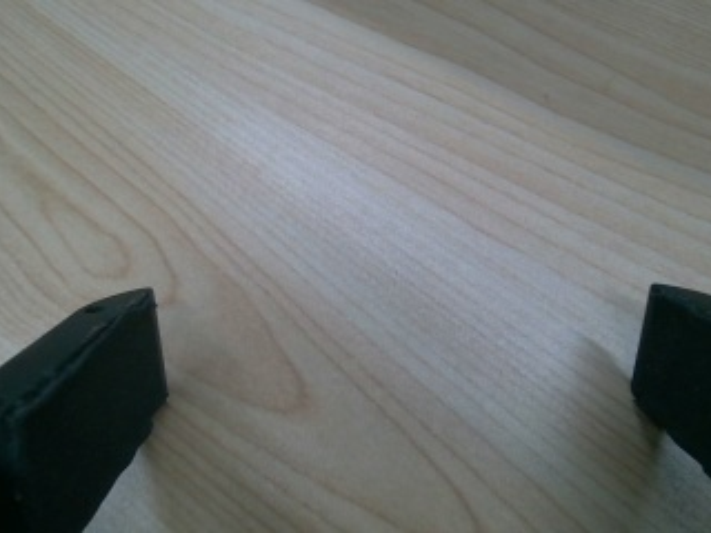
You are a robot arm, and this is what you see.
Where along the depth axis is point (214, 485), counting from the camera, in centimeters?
8.9
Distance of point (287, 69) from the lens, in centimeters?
13.7
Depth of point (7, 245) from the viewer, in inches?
4.4
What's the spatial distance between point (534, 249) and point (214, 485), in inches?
3.3
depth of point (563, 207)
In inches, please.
4.6
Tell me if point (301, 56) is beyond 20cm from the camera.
no
